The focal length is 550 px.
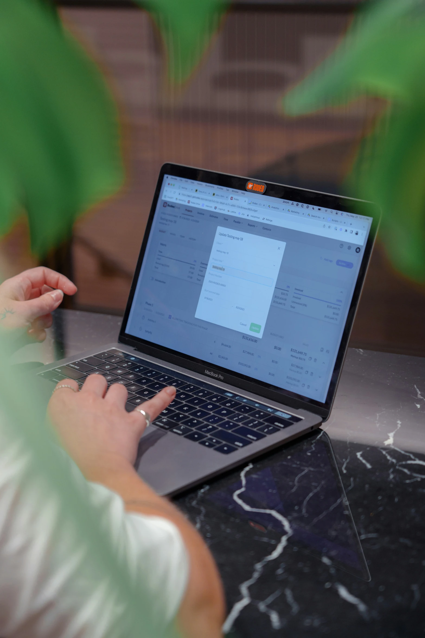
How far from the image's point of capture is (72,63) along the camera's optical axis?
37cm

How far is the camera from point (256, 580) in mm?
426

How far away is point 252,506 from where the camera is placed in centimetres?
52

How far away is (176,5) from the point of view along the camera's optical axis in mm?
283

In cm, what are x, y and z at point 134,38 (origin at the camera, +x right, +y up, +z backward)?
(-23, 81, -158)

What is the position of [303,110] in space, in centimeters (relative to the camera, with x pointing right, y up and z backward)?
(4, 8, -22)

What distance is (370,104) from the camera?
1219 millimetres

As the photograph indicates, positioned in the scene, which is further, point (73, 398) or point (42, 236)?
point (73, 398)

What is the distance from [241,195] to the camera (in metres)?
0.72

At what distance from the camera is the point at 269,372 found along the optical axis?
2.21 feet

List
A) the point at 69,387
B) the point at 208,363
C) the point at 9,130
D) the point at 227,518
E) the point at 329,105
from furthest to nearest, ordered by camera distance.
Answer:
the point at 208,363, the point at 69,387, the point at 227,518, the point at 9,130, the point at 329,105

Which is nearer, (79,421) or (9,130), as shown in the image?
(9,130)

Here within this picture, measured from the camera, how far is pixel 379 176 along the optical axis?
249 mm

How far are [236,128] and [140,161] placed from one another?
0.98 feet

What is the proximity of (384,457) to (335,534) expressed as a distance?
0.16m

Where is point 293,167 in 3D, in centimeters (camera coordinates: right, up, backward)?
(23, 44, -159)

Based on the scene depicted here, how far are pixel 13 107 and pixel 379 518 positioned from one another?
17.9 inches

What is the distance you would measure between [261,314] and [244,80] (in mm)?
1054

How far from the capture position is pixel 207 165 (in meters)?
1.81

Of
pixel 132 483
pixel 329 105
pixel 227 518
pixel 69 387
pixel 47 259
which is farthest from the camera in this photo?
pixel 47 259

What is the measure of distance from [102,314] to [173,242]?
326 millimetres

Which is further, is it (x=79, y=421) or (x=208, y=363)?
(x=208, y=363)

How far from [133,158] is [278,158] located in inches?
16.4
